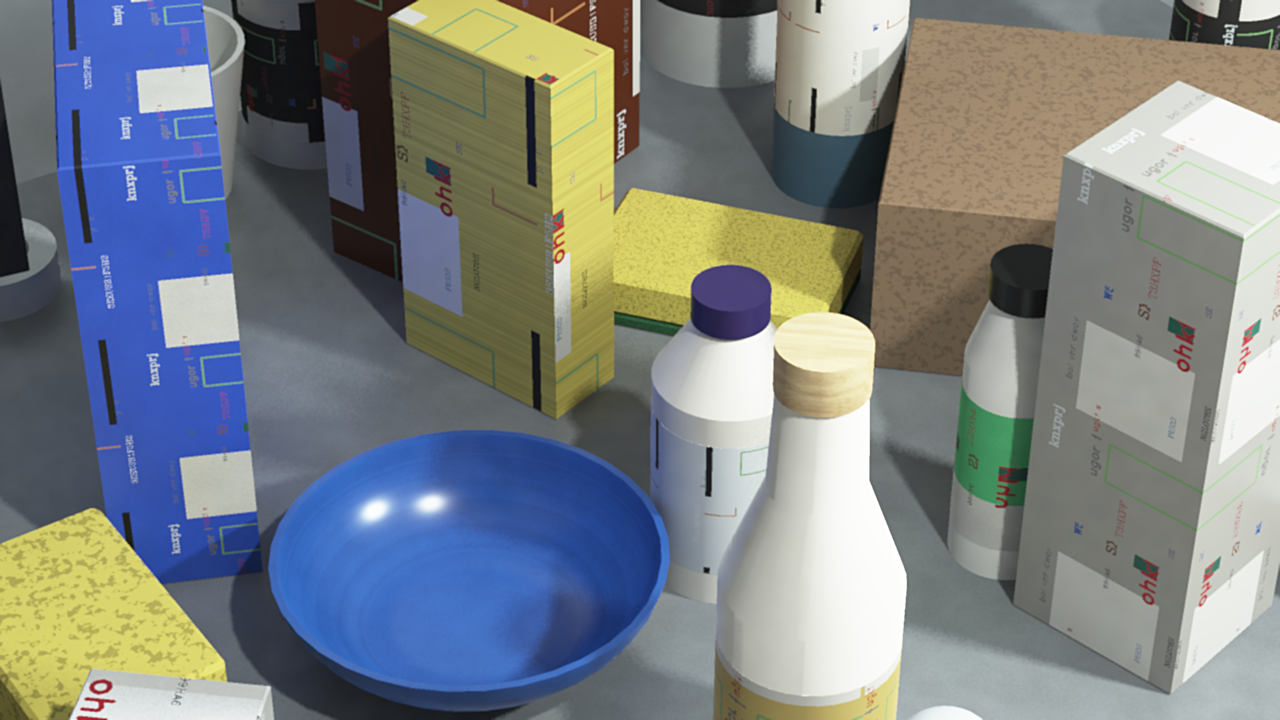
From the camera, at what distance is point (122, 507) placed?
106.2 centimetres

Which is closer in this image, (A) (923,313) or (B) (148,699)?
(B) (148,699)

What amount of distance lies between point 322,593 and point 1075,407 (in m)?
0.293

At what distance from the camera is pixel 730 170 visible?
1.330 meters

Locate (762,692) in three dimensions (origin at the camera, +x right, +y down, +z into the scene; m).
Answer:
(0.039, 0.105, 0.879)

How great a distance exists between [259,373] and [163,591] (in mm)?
191

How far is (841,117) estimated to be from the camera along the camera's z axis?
4.180ft

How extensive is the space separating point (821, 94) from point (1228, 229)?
37.4cm

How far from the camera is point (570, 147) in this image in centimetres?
110.2

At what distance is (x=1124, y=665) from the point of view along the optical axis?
1.051m

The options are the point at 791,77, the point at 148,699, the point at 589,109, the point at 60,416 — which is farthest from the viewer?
the point at 791,77

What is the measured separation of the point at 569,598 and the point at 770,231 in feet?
0.785

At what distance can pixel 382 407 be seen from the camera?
118.0 centimetres

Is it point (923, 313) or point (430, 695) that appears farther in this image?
point (923, 313)

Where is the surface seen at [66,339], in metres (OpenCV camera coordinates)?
(-0.251, -0.009, 1.218)

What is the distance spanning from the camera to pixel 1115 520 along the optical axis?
101.9 centimetres

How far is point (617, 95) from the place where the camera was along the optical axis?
4.304 ft

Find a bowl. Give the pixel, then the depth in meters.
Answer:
(469, 568), 1.091 meters
